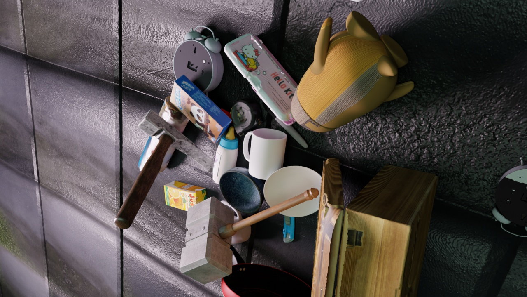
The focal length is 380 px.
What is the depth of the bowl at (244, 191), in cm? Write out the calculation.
Edges: (241, 167), (242, 213)
True span parallel to the image plane ≈ 10.6 cm
Span in pixels = √((242 − 241)² + (213 − 167)²) = 46 px
Depth = focal length × true span / span in pixels = 380 × 10.6 / 46 = 87.6 cm
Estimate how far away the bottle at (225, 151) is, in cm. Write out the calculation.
Edges: (230, 126), (219, 184)
True span parallel to the image plane ≈ 13.9 cm
Span in pixels = √((230 − 219)² + (184 − 126)²) = 59 px
Depth = focal length × true span / span in pixels = 380 × 13.9 / 59 = 89.5 cm
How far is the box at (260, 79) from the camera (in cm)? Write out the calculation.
Edges: (229, 41), (295, 121)
True span parallel to the image plane ≈ 20.7 cm
Span in pixels = √((295 − 229)² + (121 − 41)²) = 104 px
Depth = focal length × true span / span in pixels = 380 × 20.7 / 104 = 75.6 cm
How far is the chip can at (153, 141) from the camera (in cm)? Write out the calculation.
Edges: (169, 97), (138, 168)
True span parallel to the image plane ≈ 20.2 cm
Span in pixels = √((169 − 138)² + (168 − 97)²) = 77 px
Depth = focal length × true span / span in pixels = 380 × 20.2 / 77 = 99.7 cm
